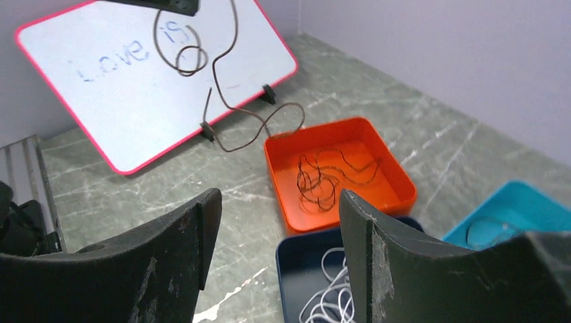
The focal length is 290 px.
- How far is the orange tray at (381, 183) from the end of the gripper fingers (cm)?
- 35.9 cm.
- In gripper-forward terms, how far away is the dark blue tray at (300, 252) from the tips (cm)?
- 7.7 cm.
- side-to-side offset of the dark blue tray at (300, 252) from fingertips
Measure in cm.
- Right by 1.9 cm.
